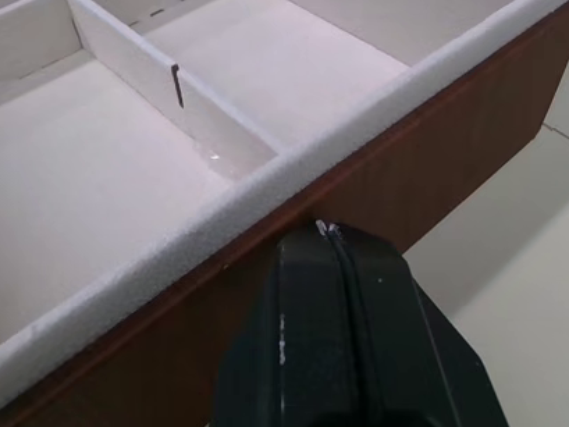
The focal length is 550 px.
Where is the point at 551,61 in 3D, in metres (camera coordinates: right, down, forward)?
(0.071, -0.040, 0.141)

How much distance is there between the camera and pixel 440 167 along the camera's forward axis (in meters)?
0.132

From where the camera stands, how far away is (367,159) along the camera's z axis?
10.2cm

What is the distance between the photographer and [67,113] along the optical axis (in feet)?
0.613

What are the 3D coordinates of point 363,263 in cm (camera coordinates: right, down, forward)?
(1.1, 0.7, 7.9)

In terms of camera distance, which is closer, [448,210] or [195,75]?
[448,210]

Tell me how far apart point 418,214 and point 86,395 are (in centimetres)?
9.1

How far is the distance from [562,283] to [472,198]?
1.33 inches

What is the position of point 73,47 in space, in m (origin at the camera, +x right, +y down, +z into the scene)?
(-0.081, -0.063, 0.204)

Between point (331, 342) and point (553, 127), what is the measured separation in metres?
0.149

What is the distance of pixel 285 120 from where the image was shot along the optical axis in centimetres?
17.6

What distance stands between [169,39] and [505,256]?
0.474 ft

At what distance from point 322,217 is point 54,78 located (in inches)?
5.60

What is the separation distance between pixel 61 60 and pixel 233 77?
0.223ft

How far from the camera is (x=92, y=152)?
0.174m

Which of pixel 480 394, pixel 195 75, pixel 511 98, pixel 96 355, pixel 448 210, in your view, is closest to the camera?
pixel 480 394

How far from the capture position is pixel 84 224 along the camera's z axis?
15.7cm

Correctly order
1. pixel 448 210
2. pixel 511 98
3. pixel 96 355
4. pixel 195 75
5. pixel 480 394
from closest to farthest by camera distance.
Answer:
1. pixel 480 394
2. pixel 96 355
3. pixel 511 98
4. pixel 448 210
5. pixel 195 75

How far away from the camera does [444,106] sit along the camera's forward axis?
0.364 ft

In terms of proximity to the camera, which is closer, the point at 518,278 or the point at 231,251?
the point at 231,251

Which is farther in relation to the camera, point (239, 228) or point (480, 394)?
point (239, 228)

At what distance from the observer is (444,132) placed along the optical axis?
11.9 centimetres

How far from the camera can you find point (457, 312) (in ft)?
0.466
